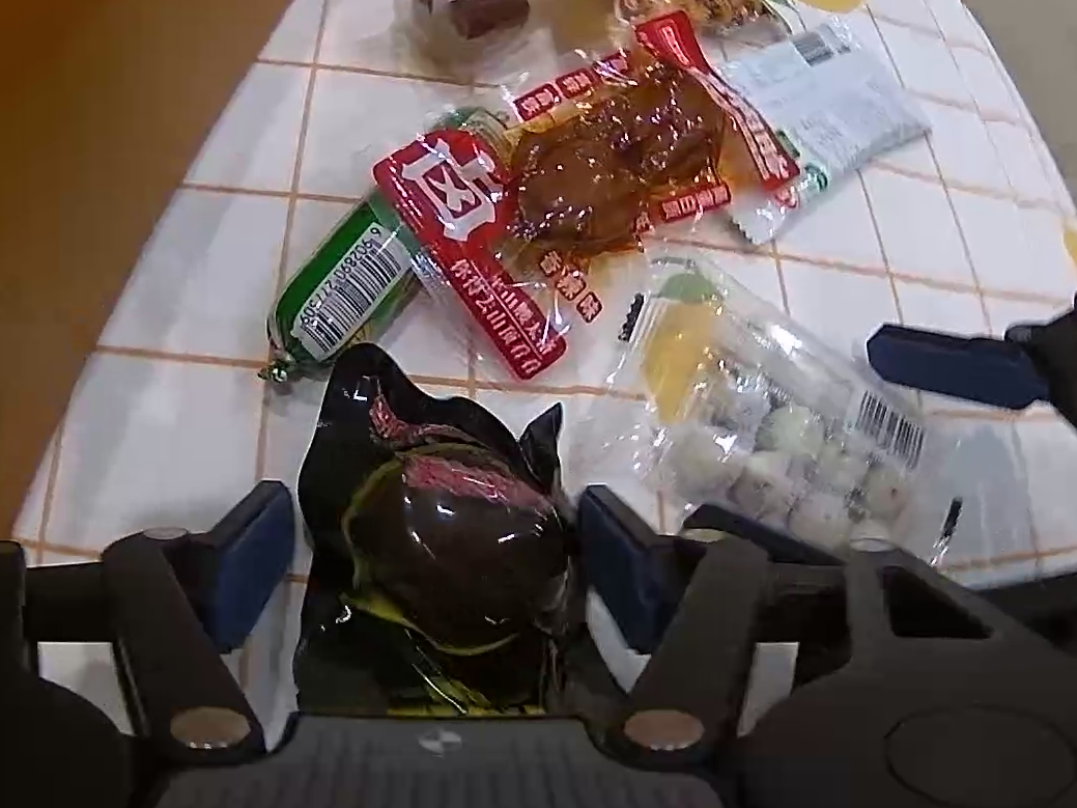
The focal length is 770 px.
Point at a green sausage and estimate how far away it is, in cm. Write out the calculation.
Location: (348, 281)
Endpoints: (268, 380), (404, 227)
Size in pixels = √((404 - 268)² + (380 - 227)²) = 205 px
Physical size ≈ 4.7 cm
Distance = focal length × physical size / size in pixels = 770 × 4.7 / 205 = 17.7 cm
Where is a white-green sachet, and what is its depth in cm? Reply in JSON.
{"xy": [820, 115], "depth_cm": 24.0}
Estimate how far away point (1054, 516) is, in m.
0.196
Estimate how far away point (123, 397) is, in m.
0.169
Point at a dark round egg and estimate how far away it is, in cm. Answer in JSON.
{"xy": [447, 530], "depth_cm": 13.0}
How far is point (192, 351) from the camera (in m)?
0.177
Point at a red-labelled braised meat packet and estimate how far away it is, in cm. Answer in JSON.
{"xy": [592, 167], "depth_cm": 19.4}
